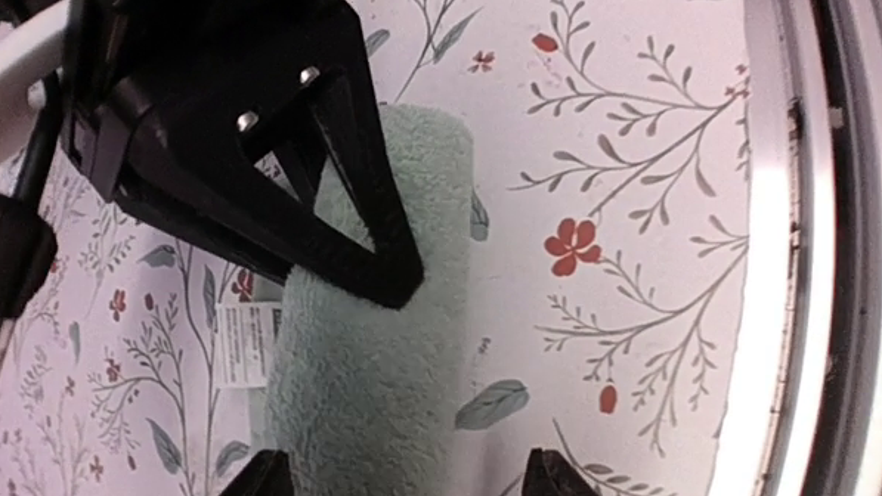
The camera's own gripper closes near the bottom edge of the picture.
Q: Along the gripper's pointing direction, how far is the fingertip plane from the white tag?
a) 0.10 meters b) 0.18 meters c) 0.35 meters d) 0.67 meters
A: a
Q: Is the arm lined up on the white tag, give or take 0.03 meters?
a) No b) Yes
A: a
